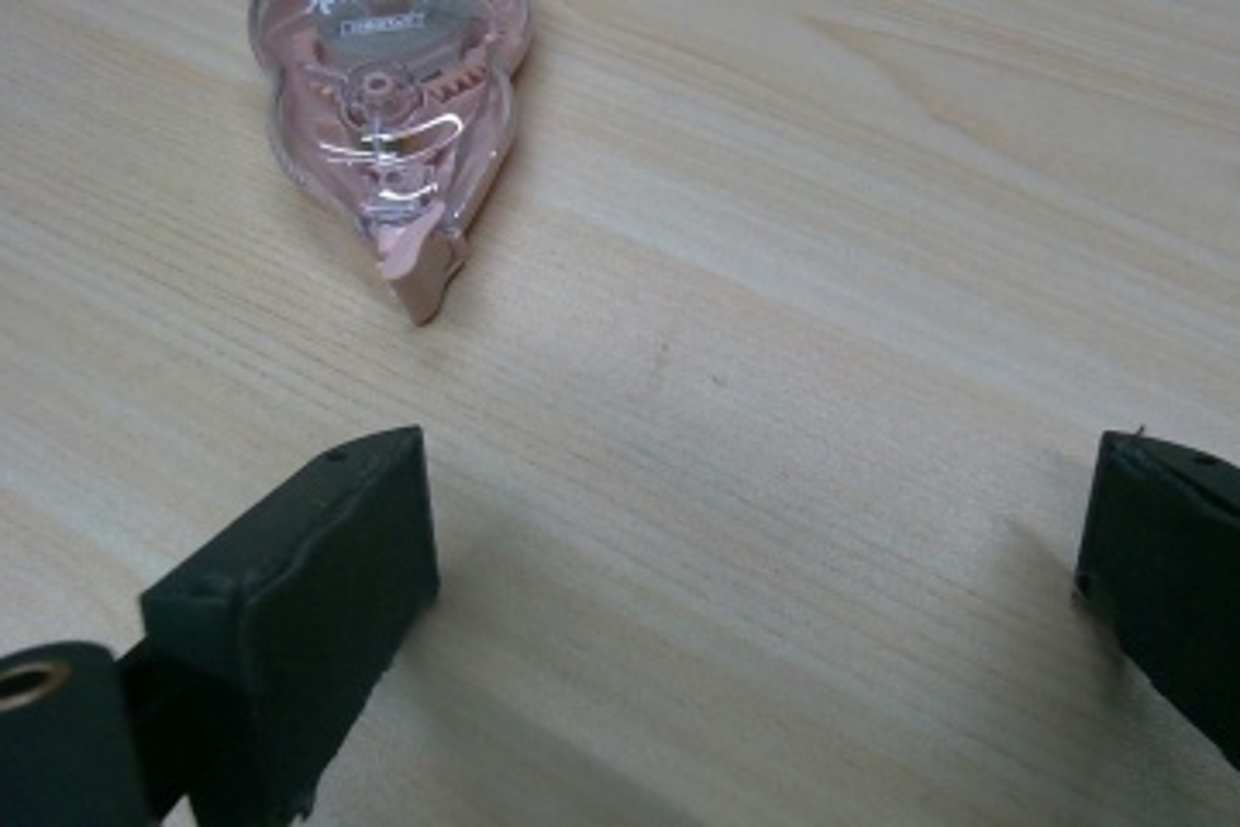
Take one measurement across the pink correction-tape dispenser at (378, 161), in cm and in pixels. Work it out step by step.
Actual span ≈ 3.7 cm
Endpoints: (280, 161), (501, 161)
Apparent span = 501 - 280 = 221 px
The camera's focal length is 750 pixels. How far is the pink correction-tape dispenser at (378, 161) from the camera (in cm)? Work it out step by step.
Depth = focal length × actual span / apparent span = 750 × 3.7 / 221 = 12.6 cm
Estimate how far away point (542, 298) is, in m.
0.12
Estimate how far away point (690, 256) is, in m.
0.12
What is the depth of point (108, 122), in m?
0.14
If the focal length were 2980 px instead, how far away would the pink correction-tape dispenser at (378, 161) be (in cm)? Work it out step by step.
Depth = focal length × actual span / apparent span = 2980 × 3.7 / 221 = 49.9 cm
